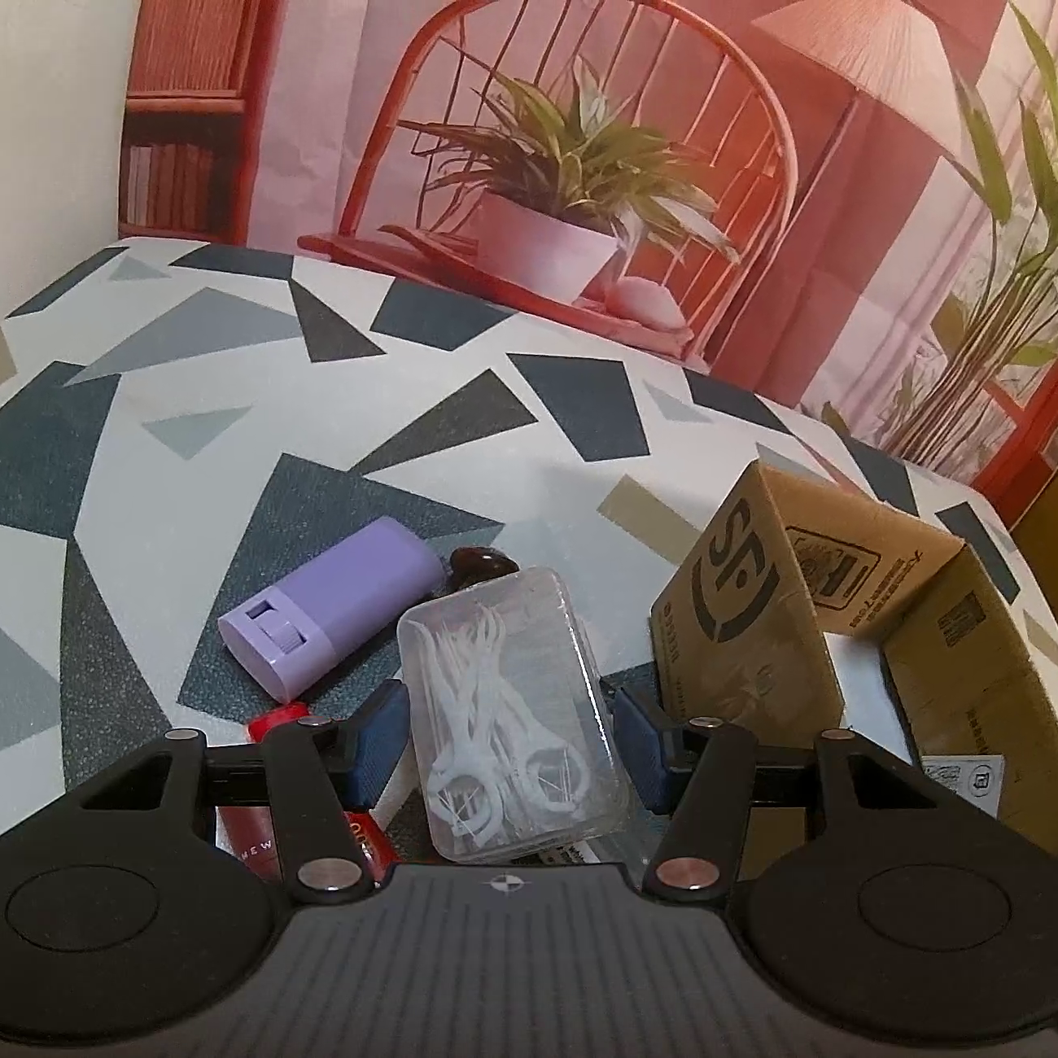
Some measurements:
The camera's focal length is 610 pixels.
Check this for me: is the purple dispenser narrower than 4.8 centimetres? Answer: Yes.
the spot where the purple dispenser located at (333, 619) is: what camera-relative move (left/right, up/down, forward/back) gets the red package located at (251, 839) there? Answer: 1 centimetre right, then 5 centimetres up, then 6 centimetres forward.
